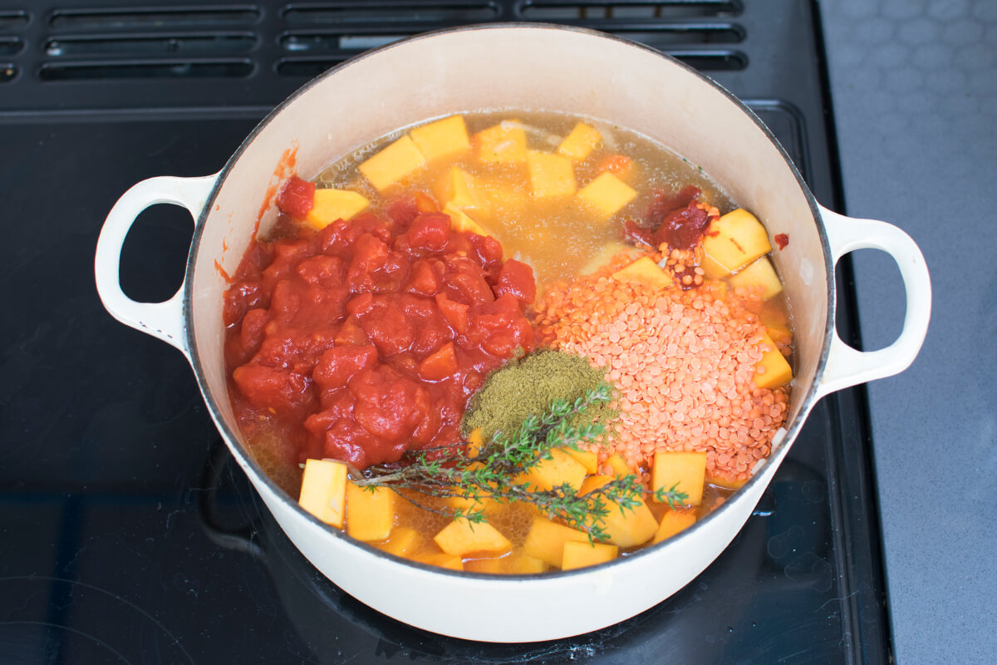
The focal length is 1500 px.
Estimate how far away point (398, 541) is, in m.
0.689
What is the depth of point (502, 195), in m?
0.800
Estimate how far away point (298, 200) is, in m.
0.788
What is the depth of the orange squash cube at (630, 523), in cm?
68.7
